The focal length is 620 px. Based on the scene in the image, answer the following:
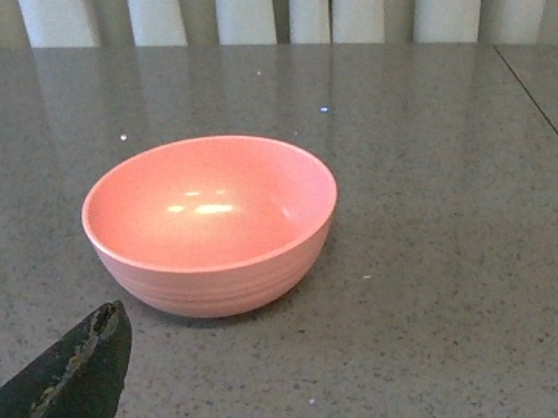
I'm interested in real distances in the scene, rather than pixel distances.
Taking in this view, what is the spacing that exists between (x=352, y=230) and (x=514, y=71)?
0.336m

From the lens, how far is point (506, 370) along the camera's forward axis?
28.6 cm

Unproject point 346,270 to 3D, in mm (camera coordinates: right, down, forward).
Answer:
(39, 35, 355)

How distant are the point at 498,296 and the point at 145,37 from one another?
529 millimetres

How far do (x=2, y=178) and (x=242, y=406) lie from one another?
0.288 m

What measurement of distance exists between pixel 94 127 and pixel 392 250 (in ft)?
0.978

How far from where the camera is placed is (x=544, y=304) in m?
0.324

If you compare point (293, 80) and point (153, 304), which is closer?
point (153, 304)

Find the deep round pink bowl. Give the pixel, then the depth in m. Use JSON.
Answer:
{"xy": [208, 219], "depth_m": 0.392}

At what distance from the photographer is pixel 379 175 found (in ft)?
1.466

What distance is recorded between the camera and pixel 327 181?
33.2cm

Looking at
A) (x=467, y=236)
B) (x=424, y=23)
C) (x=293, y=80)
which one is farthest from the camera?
(x=424, y=23)

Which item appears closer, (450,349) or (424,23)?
(450,349)

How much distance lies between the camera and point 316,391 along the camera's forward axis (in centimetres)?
28.2

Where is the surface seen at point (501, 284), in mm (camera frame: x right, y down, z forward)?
(124, 42, 338)

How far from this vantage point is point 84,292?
35.0 centimetres

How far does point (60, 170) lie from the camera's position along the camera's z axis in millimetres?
470

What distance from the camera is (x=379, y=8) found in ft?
2.232
